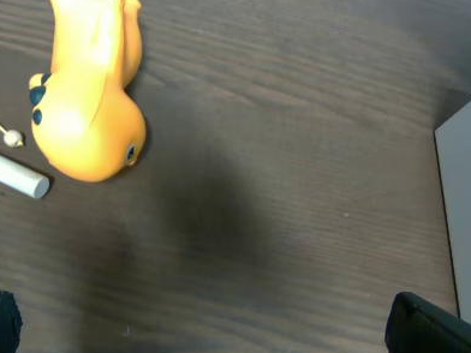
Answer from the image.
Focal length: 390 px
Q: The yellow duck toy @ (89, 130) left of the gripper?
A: Yep
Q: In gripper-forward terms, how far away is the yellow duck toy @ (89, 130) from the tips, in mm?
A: 133
